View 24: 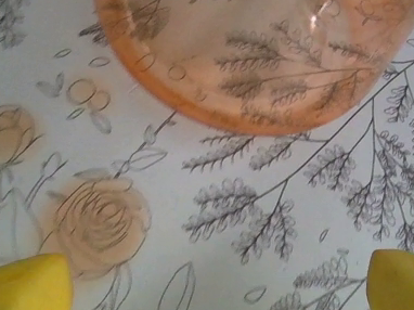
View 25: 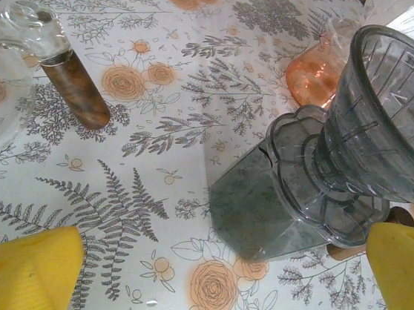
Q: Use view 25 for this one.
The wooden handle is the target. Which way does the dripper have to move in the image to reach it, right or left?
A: left
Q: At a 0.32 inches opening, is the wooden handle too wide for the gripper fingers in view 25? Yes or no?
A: Yes.
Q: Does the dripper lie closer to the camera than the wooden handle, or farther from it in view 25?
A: closer
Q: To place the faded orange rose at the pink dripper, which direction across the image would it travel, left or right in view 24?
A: right
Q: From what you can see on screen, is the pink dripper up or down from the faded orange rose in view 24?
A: up
